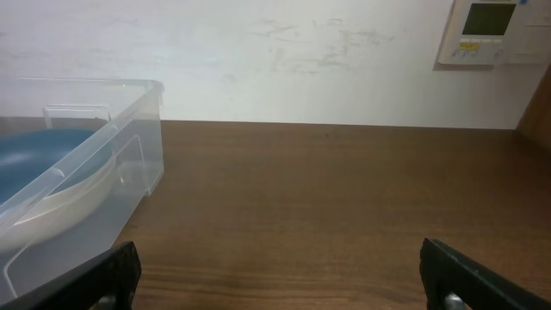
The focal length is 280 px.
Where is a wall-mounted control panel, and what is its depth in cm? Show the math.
Pixel: (493, 32)
Edges: (446, 32), (521, 32)
Apparent span = 521 − 446 = 75 px
Physical span ≈ 13.4 cm
Distance from the camera = focal length × physical span ÷ apparent span = 280 × 13.4 ÷ 75 = 50.0 cm
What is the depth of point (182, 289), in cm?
26.9
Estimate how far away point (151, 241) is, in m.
0.322
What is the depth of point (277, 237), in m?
0.331
